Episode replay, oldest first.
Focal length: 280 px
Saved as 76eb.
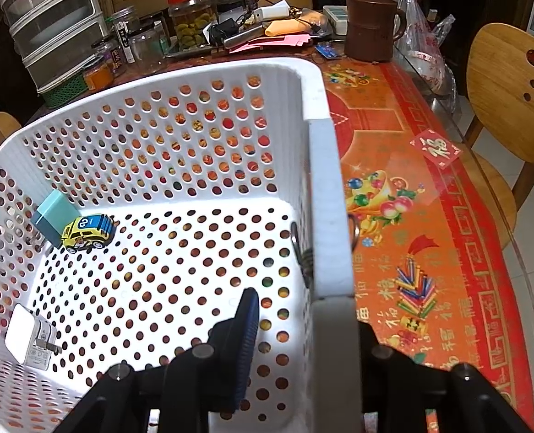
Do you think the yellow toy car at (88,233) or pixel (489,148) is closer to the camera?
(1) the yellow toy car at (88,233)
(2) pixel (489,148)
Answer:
(1)
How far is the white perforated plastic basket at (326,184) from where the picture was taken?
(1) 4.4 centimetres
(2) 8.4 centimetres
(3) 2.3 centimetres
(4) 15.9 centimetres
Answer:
(2)
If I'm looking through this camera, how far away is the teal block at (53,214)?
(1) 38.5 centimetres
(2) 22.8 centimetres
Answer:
(2)
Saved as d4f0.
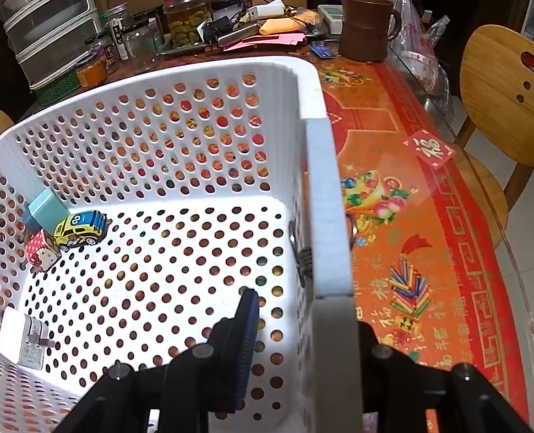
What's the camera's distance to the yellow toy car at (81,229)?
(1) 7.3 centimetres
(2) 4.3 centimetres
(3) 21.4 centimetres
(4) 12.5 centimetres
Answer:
(3)
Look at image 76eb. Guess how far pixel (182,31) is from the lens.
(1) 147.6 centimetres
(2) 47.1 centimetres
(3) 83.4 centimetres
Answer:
(2)
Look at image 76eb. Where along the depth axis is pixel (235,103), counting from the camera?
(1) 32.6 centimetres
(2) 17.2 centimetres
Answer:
(2)
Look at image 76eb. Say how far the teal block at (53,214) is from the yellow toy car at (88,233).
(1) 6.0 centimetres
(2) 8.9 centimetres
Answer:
(1)
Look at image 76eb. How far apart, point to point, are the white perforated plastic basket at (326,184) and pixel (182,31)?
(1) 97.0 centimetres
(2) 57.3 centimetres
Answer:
(2)
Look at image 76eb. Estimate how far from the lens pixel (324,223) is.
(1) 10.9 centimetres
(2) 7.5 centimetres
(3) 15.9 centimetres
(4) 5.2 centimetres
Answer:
(2)
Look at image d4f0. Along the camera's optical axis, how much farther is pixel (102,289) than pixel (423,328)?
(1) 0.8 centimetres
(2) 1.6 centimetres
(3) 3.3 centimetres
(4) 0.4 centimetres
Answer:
(3)
